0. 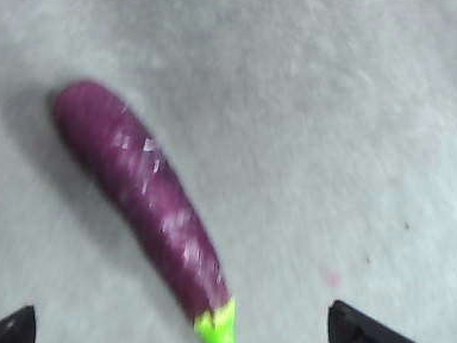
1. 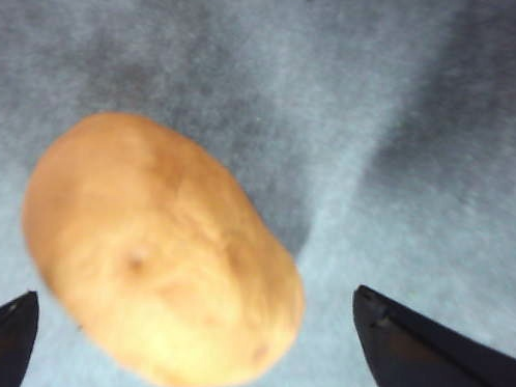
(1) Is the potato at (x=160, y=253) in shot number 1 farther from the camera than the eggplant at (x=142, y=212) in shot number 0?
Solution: No.
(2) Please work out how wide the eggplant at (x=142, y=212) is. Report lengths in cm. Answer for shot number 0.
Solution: 3.5
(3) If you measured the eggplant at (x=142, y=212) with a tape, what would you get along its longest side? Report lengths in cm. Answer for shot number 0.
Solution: 15.9
